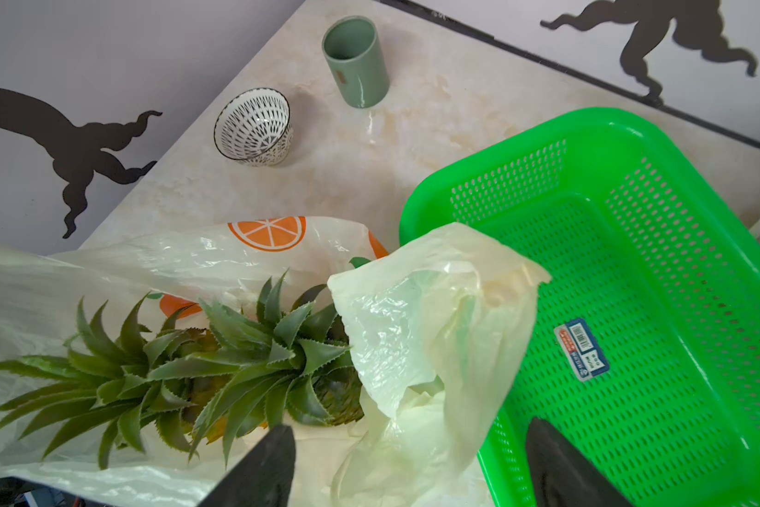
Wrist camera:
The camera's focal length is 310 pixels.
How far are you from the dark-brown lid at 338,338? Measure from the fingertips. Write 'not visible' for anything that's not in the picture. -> not visible
Point to a pineapple, then give the depth in centimetres. Write 'not visible' for anything that's not in the picture. -> 265,353, 18.7 centimetres
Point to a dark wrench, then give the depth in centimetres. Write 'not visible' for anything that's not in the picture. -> not visible
Point to a green perforated basket, then give the depth in centimetres. Write 'not visible' for anything that's not in the picture. -> 648,287, 33.7 centimetres
